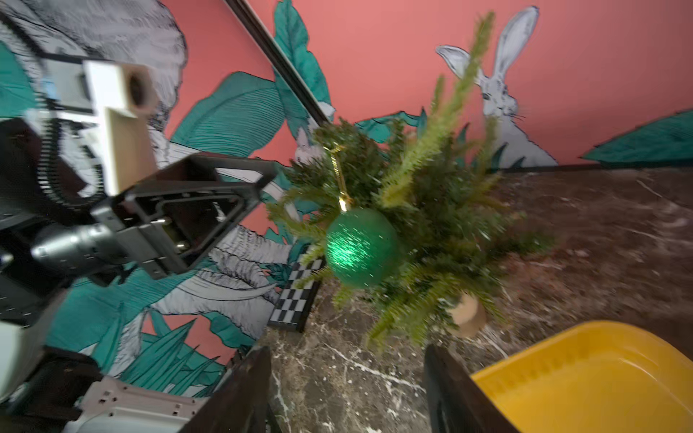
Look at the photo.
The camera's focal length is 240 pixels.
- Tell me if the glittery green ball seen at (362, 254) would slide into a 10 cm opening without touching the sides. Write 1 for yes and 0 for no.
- 1
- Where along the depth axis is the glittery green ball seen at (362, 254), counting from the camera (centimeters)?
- 17.0 cm
